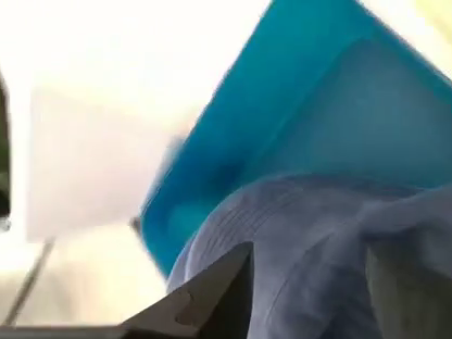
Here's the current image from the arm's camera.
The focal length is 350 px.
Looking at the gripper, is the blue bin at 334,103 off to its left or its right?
My answer: right.

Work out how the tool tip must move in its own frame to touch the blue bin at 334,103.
Go 0.022 metres right, 0.037 metres up and 0.125 metres forward.

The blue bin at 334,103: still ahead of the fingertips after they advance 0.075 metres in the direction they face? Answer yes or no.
yes

